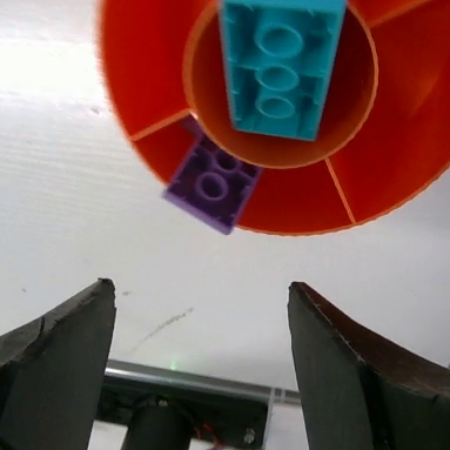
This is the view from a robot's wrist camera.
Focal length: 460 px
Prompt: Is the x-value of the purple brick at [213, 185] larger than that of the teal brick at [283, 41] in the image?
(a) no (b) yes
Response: a

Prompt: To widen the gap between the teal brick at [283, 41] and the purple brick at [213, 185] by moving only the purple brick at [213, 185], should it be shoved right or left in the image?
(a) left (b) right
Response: a

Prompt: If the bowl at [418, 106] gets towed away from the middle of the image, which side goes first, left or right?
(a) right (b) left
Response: a

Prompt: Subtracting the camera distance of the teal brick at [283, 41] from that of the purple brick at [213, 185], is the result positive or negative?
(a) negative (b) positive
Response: b

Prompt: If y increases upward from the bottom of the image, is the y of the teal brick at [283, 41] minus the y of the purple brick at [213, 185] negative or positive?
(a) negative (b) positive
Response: b

